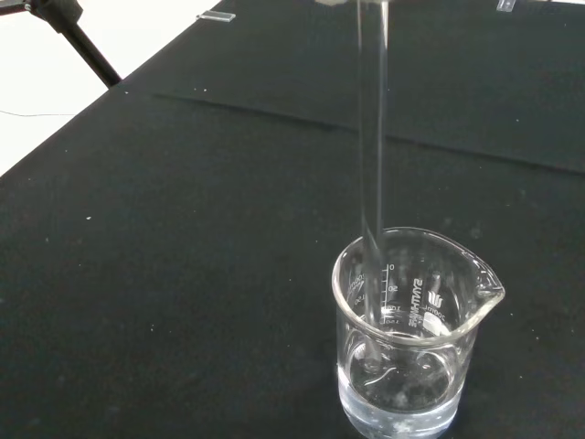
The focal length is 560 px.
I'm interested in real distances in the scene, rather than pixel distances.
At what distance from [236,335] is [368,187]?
0.162 metres

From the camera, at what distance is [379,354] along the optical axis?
24.5 centimetres

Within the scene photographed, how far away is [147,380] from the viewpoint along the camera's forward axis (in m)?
0.330

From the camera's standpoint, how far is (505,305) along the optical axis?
355 mm

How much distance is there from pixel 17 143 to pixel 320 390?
165.1cm

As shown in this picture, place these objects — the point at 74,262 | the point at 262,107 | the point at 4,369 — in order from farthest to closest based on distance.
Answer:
the point at 262,107 > the point at 74,262 > the point at 4,369

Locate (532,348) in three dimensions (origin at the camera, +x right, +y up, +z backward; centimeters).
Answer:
(13.9, -7.6, -33.1)

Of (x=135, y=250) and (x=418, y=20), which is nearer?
(x=135, y=250)

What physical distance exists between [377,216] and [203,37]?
363 mm

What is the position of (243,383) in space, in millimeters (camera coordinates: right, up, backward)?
(-30, -95, -325)

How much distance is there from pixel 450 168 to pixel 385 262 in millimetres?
199

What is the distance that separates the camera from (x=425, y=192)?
0.436m

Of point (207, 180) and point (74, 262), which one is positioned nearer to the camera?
point (74, 262)

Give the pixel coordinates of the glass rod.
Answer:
(371, 182)

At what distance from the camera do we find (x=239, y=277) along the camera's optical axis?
0.383m

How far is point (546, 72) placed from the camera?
554 millimetres

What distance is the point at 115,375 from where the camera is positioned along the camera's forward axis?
1.096 ft

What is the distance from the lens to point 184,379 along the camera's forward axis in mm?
329
